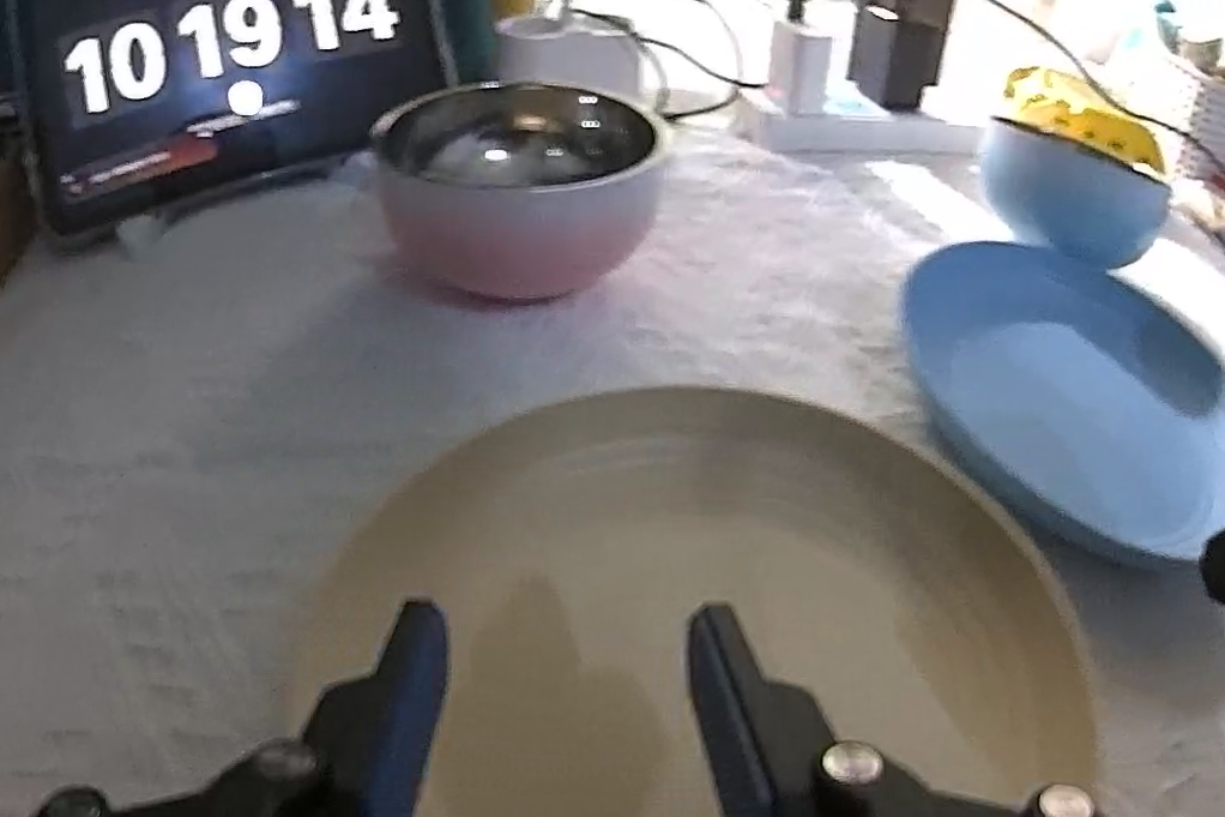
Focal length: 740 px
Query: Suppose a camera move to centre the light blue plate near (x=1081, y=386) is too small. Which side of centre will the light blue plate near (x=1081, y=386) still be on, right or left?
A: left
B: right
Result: B
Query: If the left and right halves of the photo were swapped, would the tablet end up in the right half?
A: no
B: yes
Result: B
